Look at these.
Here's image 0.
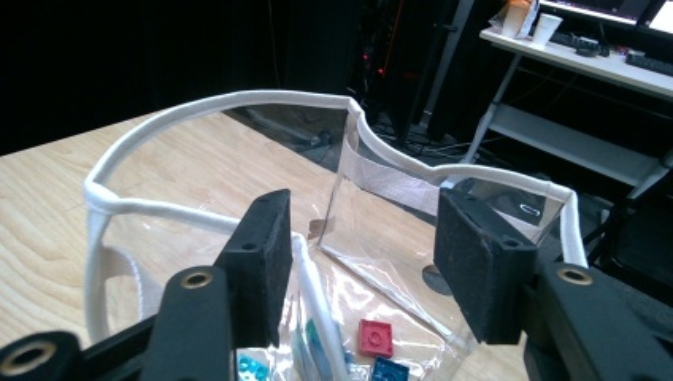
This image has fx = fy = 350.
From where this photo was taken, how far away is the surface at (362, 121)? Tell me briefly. About 24.7 cm.
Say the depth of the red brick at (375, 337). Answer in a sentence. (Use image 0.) The red brick at (375, 337) sits about 32.8 cm away.
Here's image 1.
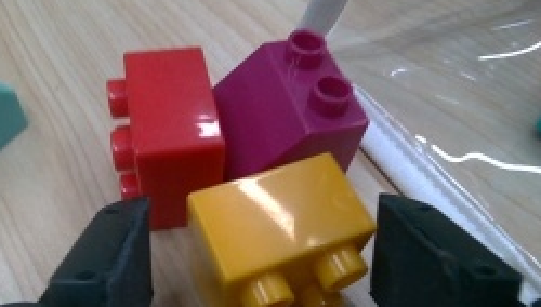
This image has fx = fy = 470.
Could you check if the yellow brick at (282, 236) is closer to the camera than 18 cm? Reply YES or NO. YES.
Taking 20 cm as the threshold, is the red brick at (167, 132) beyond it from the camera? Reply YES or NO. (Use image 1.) NO.
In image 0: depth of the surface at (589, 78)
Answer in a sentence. The depth is 150.1 cm.
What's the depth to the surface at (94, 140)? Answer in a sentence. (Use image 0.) It's 51.1 cm away.
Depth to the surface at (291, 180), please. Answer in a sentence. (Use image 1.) It's roughly 9.4 cm from the lens.
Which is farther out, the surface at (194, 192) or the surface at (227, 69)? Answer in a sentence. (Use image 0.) My answer is the surface at (227, 69).
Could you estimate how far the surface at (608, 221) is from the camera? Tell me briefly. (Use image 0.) 94.7 cm, roughly.
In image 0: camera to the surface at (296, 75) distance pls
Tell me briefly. Looks like 159.3 cm.
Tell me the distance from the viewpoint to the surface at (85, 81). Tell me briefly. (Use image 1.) Roughly 14.6 cm.
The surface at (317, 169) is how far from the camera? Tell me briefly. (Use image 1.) Maybe 9.7 cm.
